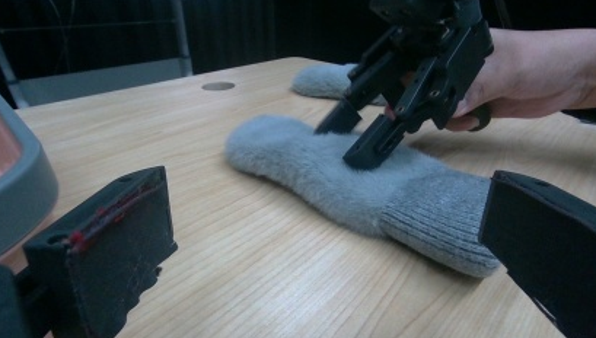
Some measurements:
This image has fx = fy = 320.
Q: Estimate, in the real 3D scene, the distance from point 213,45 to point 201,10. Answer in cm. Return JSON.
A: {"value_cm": 12.2}
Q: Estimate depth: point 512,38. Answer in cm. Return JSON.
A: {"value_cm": 22.9}
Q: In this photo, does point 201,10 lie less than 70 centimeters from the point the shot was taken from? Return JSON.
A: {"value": false}
